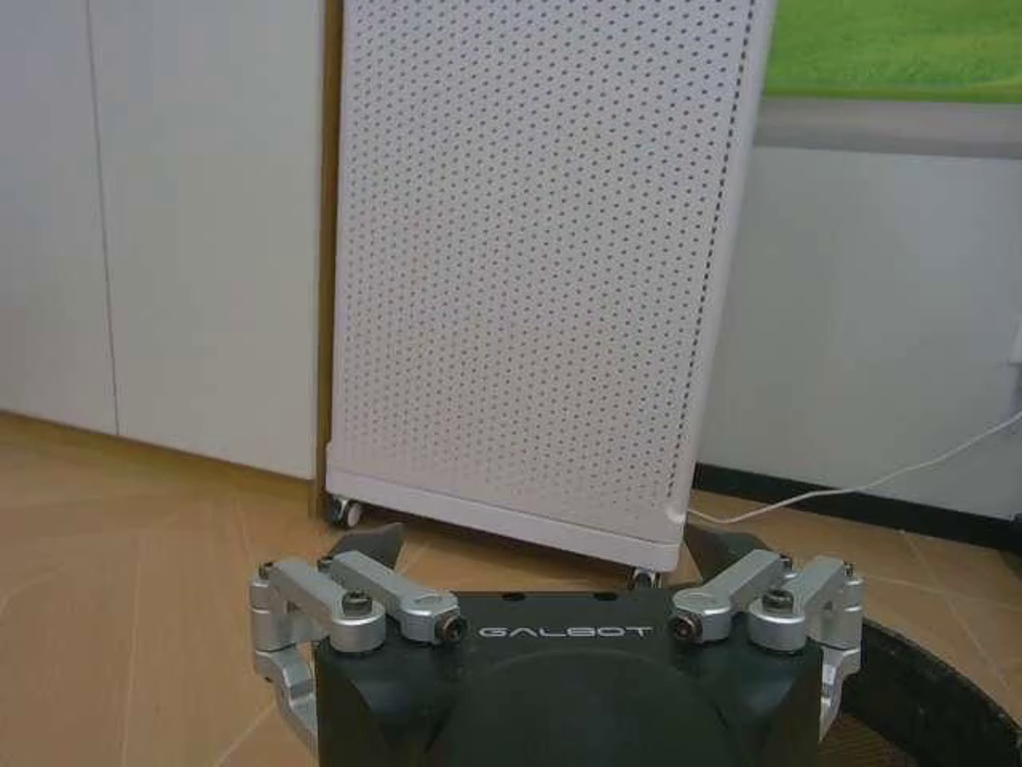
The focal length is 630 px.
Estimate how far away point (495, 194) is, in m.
0.820
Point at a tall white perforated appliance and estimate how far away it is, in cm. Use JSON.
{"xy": [545, 152], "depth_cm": 79.0}
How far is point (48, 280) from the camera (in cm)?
106.2
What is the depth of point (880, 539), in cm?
117.1
